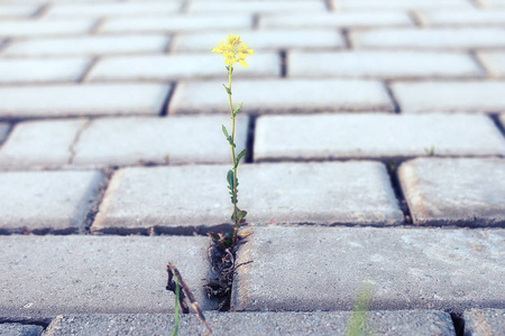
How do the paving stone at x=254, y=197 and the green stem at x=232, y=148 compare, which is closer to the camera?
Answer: the green stem
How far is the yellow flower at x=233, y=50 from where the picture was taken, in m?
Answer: 0.462 m
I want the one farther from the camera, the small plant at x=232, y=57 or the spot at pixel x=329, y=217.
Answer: the spot at pixel x=329, y=217
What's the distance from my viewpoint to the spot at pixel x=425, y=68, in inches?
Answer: 31.5 in
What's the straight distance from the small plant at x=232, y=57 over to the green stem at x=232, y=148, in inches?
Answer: 2.2 in
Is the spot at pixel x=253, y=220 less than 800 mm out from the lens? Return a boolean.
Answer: true
